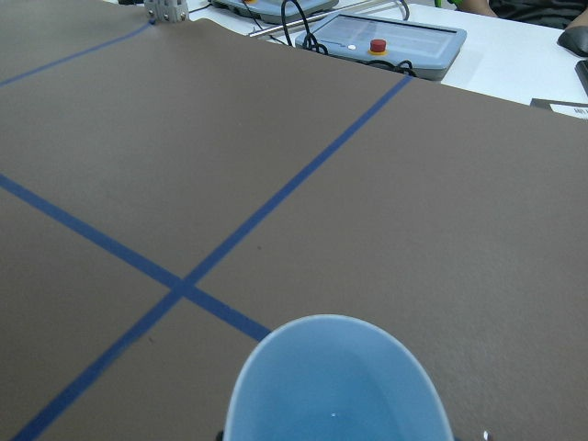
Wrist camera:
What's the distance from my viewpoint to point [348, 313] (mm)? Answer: 264 mm
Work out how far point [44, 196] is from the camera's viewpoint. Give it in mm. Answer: 349 mm
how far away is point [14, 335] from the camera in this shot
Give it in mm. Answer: 250 mm
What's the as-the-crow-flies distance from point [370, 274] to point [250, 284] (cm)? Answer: 8.2 cm
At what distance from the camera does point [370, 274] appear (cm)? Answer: 28.9 cm
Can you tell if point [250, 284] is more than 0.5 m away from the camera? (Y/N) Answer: N
